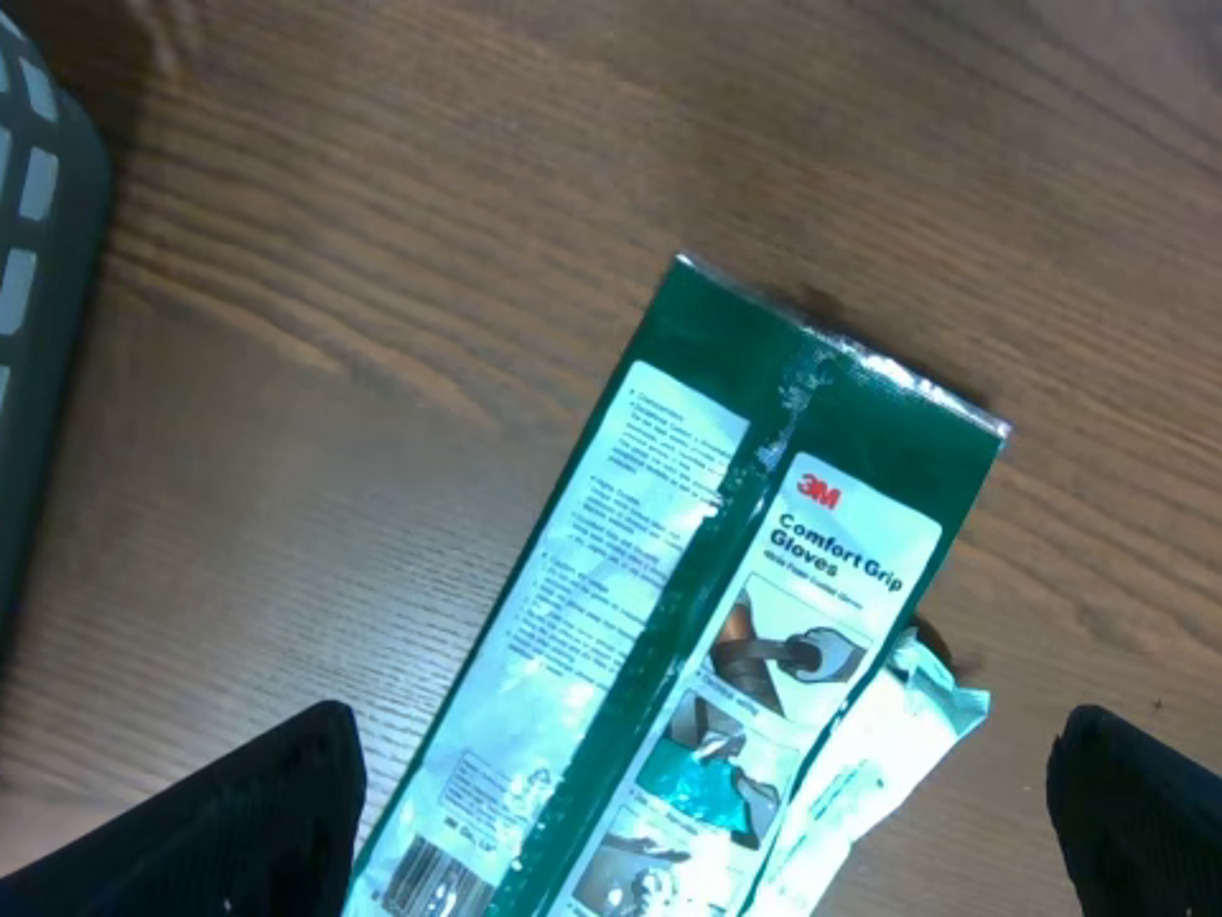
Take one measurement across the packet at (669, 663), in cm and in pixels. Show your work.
True span ≈ 12.9 cm
Edges: (510, 580), (821, 744)
Span in the image = sqrt((821 - 510)^2 + (744 - 580)^2) = 352 px
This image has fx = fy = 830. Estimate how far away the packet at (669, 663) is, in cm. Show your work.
Distance from the camera = focal length * true span / span in the image = 830 * 12.9 / 352 = 30.4 cm
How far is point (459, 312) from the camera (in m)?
0.312
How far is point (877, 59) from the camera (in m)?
0.319
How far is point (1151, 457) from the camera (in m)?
0.334
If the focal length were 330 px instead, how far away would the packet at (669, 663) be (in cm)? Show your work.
Distance from the camera = focal length * true span / span in the image = 330 * 12.9 / 352 = 12.1 cm
